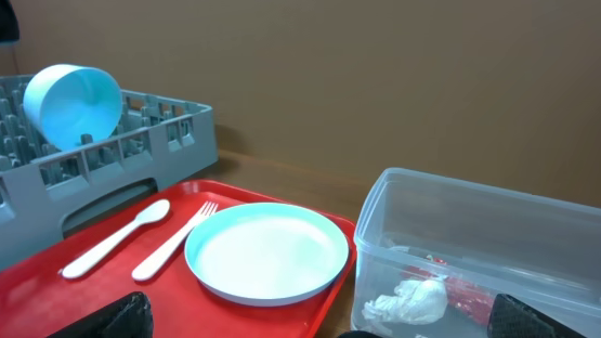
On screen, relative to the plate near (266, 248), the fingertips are lower.
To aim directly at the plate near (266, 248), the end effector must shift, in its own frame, down.
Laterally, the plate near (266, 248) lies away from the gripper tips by 6.6 centimeters left.
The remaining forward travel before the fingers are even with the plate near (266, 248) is 27.6 centimeters.
